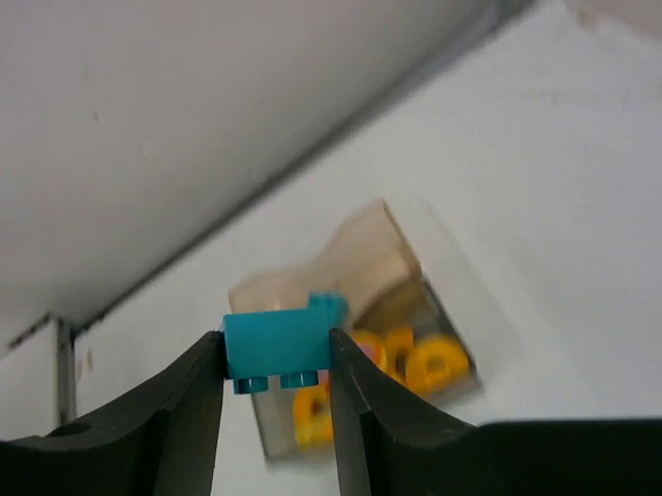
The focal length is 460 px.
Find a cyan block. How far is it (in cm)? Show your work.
Position in the image: (282, 343)
Opposite edges: (275, 311), (281, 379)
Span in pixels = √((281 − 275)² + (379 − 311)²) = 68 px
Actual span ≈ 2.0 cm
Depth = focal length × actual span / span in pixels = 460 × 2.0 / 68 = 13.5 cm
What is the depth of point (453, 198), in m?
0.423
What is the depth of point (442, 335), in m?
0.368
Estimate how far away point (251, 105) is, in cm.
55.3
